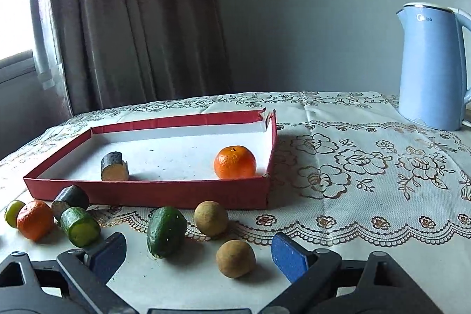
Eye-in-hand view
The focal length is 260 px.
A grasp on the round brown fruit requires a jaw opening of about 2.6 cm.
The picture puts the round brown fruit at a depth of 16.5 cm.
